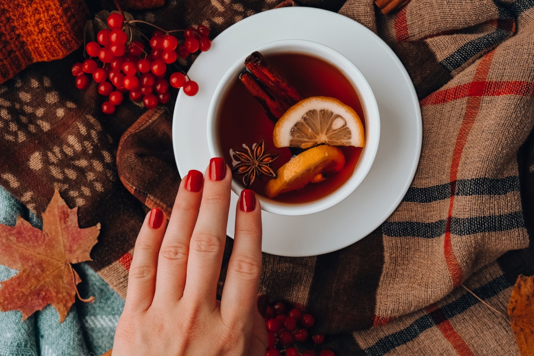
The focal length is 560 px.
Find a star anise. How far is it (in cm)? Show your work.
Location: (254, 163)
Edge pixels: (232, 168), (281, 155)
Apparent span = sqrt((281 - 232)**2 + (168 - 155)**2) = 51 px
Real span ~ 3.1 cm
Distance = focal length * real span / apparent span = 560 * 3.1 / 51 = 34.0 cm
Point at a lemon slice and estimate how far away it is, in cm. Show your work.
Location: (319, 124)
Edge pixels: (275, 126), (360, 123)
Apparent span = sqrt((360 - 275)**2 + (126 - 123)**2) = 85 px
Real span ~ 5.1 cm
Distance = focal length * real span / apparent span = 560 * 5.1 / 85 = 33.6 cm
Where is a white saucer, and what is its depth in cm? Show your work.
Location: (390, 109)
Edge pixels: (230, 28), (390, 214)
Apparent span = sqrt((390 - 230)**2 + (214 - 28)**2) = 245 px
Real span ~ 15.3 cm
Distance = focal length * real span / apparent span = 560 * 15.3 / 245 = 35.0 cm
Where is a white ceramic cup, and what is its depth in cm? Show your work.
Location: (364, 102)
Edge pixels: (260, 47), (350, 193)
Apparent span = sqrt((350 - 260)**2 + (193 - 47)**2) = 172 px
Real span ~ 9.8 cm
Distance = focal length * real span / apparent span = 560 * 9.8 / 172 = 31.9 cm
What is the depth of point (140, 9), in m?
0.37
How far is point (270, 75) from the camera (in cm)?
32.7
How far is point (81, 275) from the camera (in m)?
0.39
